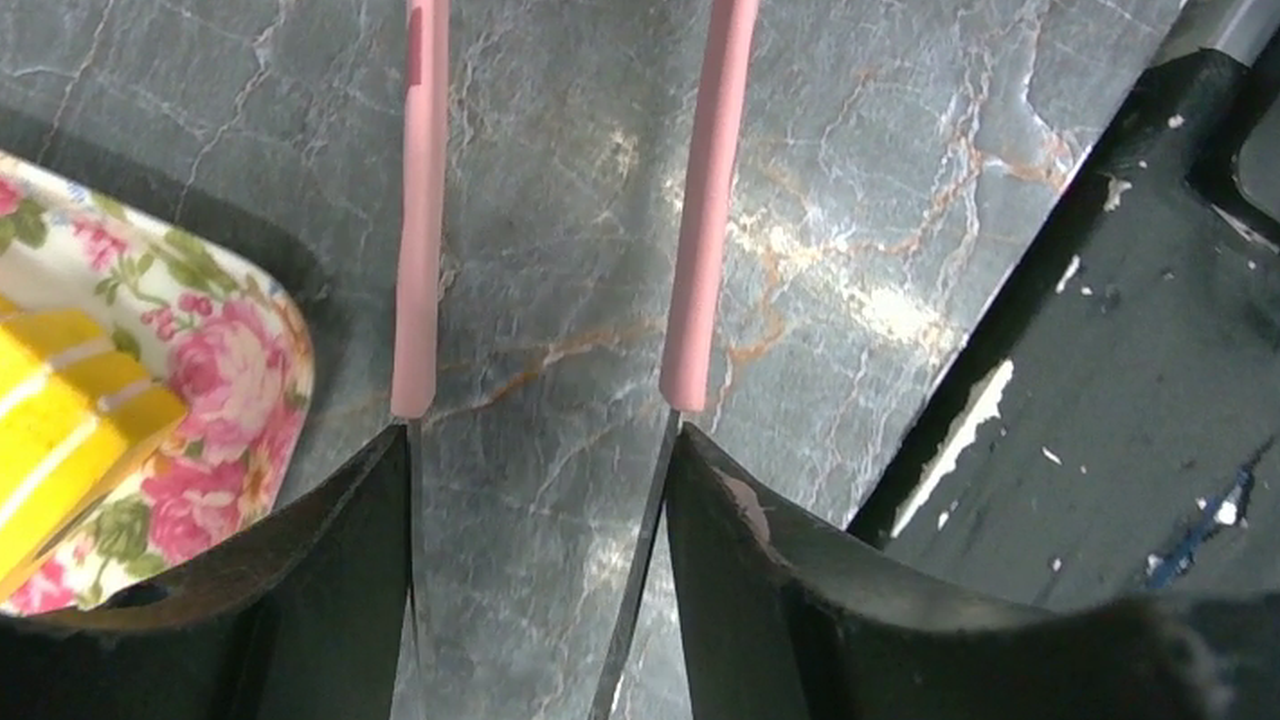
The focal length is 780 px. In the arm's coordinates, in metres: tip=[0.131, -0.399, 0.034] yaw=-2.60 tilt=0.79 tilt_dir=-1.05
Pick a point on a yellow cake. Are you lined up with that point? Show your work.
Yellow cake: pixel (42, 416)
Going straight down, the gripper lands at: (540, 422)
Gap right in the picture ≈ -0.088 m
Gap up in the picture ≈ 0.009 m
Picture right, in the arm's axes = (cos(yaw), sin(yaw)) = (cos(-2.60), sin(-2.60)) = (-0.857, -0.516)
Picture up, in the arm's axes = (-sin(yaw), cos(yaw)) = (0.516, -0.857)
Move = gap right * picture right + gap up * picture up = -0.088 * (-0.857, -0.516) + 0.009 * (0.516, -0.857) = (0.080, 0.038) m
Goal = tip + move = (0.131, -0.399) + (0.080, 0.038) = (0.211, -0.361) m
Length of the move = sqrt(0.080^2 + 0.038^2) = 0.089 m
Lined up (within 0.02 m)? 0.089 >= 0.02, so no
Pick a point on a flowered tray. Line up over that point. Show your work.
Flowered tray: pixel (63, 249)
Going straight down, the gripper lands at: (540, 422)
Gap right in the picture ≈ -0.098 m
Gap up in the picture ≈ 0.039 m
Picture right, in the arm's axes = (cos(yaw), sin(yaw)) = (cos(-2.60), sin(-2.60)) = (-0.857, -0.516)
Picture up, in the arm's axes = (-sin(yaw), cos(yaw)) = (0.516, -0.857)
Move = gap right * picture right + gap up * picture up = -0.098 * (-0.857, -0.516) + 0.039 * (0.516, -0.857) = (0.104, 0.017) m
Goal = tip + move = (0.131, -0.399) + (0.104, 0.017) = (0.235, -0.382) m
Length of the move = sqrt(0.104^2 + 0.017^2) = 0.105 m
Lined up to begin with (within 0.02 m)? 0.105 >= 0.02, so no
